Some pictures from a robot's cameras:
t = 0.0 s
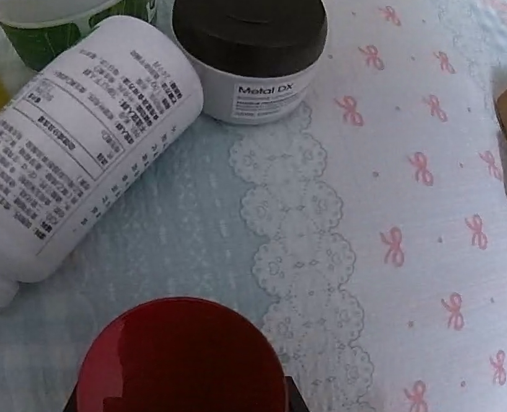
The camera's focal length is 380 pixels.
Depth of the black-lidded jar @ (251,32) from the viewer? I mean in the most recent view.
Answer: 110 mm.
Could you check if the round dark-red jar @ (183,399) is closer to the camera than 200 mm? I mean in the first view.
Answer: Yes.
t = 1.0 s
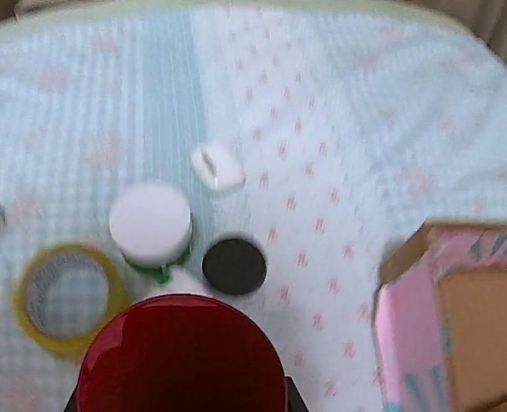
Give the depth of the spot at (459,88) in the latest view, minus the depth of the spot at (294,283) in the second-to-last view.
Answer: 376 mm.
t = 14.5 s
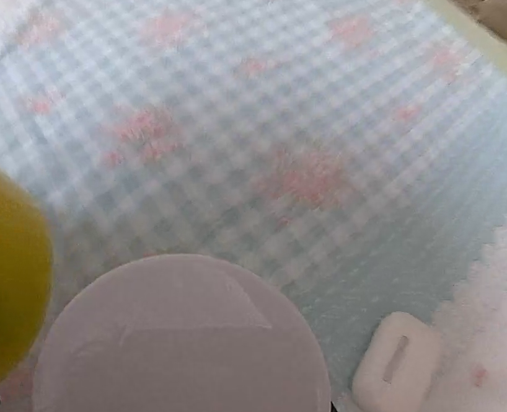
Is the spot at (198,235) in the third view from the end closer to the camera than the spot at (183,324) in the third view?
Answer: No.
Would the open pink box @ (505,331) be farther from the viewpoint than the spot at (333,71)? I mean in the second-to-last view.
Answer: No.
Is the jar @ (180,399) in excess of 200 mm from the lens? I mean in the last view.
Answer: No.
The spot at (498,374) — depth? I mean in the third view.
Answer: 198 mm.
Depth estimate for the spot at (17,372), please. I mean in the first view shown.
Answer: 99 mm.
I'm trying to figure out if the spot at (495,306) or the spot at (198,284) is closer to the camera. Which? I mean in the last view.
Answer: The spot at (198,284).
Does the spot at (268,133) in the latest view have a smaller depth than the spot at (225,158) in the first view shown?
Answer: No.
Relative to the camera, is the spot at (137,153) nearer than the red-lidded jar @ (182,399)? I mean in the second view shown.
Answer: No.
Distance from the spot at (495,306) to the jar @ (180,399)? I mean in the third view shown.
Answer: 239 mm.
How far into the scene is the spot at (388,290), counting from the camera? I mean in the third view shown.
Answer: 215 mm.
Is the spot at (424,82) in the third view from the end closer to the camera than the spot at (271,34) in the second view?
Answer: Yes.
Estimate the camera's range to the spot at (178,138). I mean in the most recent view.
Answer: 244 mm.
